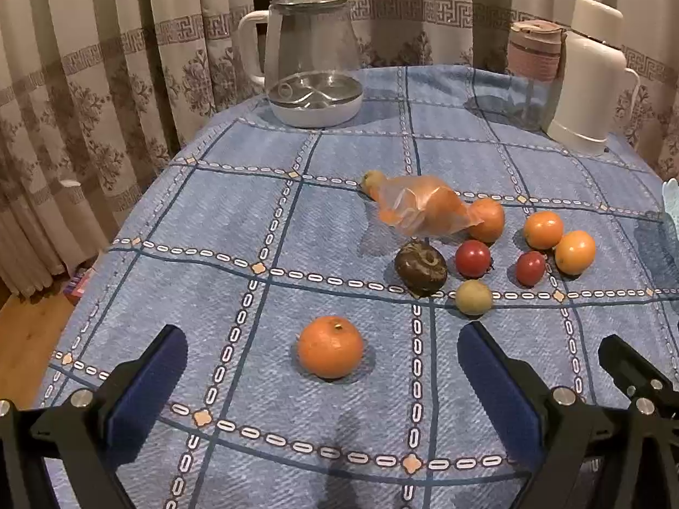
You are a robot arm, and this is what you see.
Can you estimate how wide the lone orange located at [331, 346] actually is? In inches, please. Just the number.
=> 1.5
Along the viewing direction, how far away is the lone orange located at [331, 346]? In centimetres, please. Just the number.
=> 18.6
